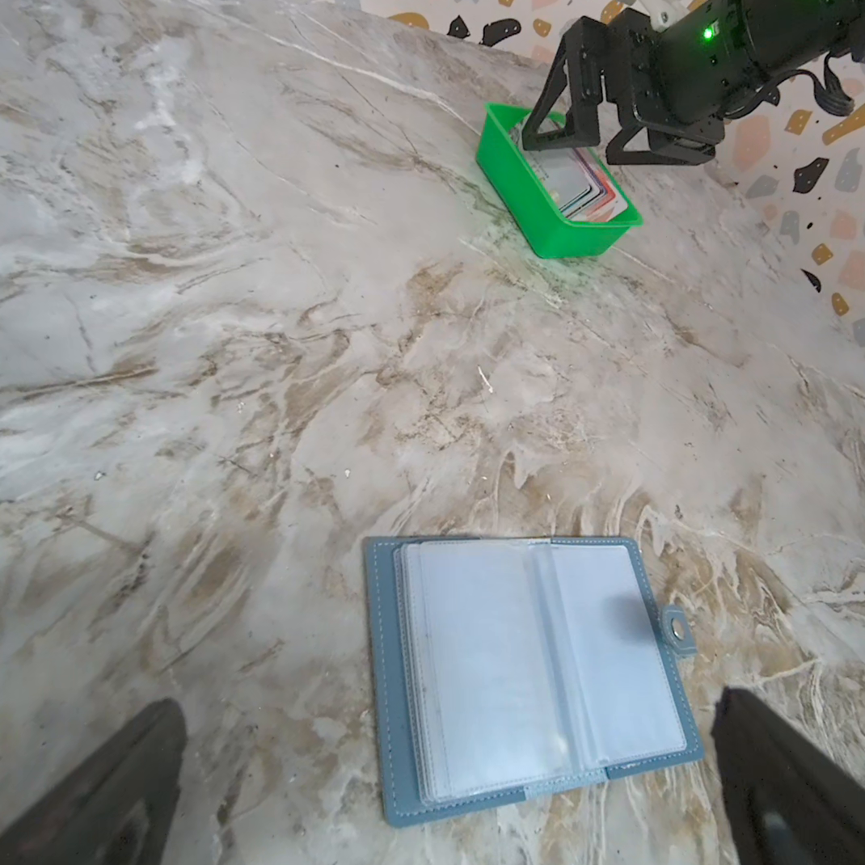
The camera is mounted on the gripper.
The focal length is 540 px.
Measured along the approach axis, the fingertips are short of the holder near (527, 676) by 102 mm.
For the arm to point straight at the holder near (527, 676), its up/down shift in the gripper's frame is 114 mm down.
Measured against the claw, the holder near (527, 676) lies right.
